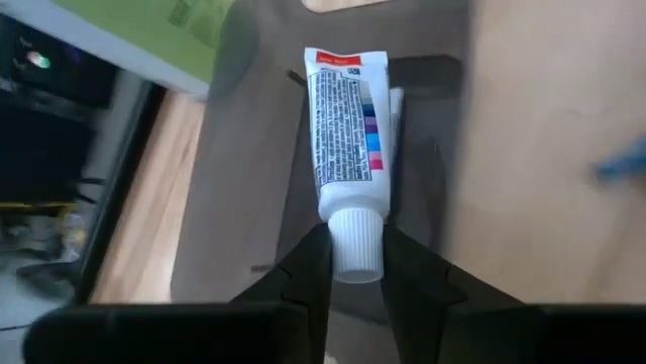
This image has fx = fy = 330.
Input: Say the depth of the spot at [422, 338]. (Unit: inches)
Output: 3 in
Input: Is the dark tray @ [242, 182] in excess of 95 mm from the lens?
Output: yep
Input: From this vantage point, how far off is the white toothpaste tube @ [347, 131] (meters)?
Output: 0.11 m
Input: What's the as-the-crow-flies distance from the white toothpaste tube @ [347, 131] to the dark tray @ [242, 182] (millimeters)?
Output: 132 mm
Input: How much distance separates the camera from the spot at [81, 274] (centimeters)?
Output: 34 cm
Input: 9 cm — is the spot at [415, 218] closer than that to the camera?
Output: nope
